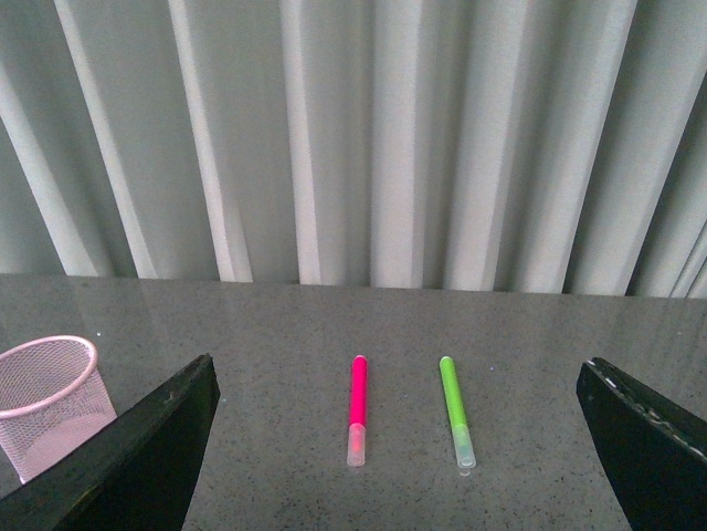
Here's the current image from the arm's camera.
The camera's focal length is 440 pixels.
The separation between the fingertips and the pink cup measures 30cm.
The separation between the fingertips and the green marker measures 34cm.
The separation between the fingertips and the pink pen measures 34cm.
